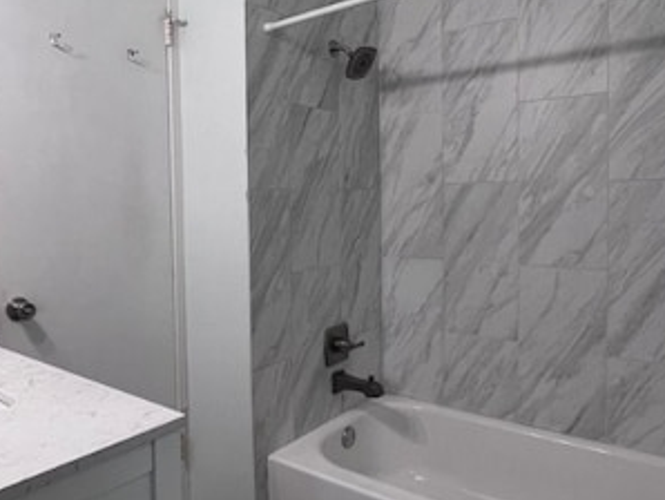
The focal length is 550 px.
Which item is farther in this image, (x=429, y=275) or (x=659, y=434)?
(x=429, y=275)

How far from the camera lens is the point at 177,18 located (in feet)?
6.16

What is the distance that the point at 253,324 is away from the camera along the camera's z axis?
1.84 m

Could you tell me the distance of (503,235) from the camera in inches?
83.0

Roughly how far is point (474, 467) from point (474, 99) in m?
1.40

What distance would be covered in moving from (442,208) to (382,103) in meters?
0.53

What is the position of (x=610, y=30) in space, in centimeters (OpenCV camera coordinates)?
(91, -74, 185)

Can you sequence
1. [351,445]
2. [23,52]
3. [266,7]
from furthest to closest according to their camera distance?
[351,445], [266,7], [23,52]

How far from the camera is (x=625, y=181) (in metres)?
1.87

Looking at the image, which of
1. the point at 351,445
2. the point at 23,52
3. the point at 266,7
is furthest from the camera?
the point at 351,445

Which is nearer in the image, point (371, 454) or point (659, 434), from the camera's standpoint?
point (659, 434)

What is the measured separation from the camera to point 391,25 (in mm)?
2298

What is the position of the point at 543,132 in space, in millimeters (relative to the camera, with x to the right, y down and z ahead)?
(741, -424, 1990)

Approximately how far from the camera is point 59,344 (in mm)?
1635

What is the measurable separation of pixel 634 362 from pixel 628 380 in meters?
0.07

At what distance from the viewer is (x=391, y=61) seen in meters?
2.31

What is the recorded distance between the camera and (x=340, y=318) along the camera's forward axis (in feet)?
7.26

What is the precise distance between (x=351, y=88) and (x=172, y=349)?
3.99 ft

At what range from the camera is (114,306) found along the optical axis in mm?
1778

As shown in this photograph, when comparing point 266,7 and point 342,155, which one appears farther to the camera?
point 342,155

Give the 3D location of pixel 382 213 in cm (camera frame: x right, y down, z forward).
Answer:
(21, -17, 241)

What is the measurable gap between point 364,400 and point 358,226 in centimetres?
72

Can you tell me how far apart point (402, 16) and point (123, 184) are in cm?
133
